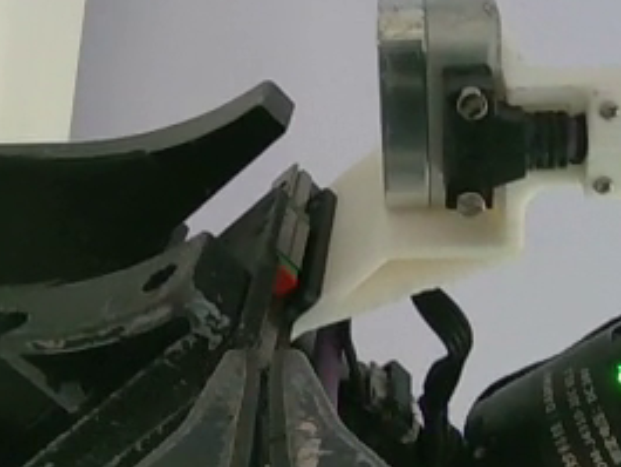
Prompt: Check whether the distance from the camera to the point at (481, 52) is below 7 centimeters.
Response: no

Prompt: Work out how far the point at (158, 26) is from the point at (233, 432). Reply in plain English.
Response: ~69.8 centimeters

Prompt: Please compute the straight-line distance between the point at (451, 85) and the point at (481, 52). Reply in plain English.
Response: Around 0.8 centimeters, point to point.

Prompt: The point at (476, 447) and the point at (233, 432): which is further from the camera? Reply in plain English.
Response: It would be the point at (476, 447).

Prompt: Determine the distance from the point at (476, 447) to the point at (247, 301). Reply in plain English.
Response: Straight line: 8.2 centimeters.

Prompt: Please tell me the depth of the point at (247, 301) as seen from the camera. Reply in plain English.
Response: It's 16.3 centimeters away.

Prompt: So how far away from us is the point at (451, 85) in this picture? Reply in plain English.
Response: It's roughly 16.5 centimeters from the lens.

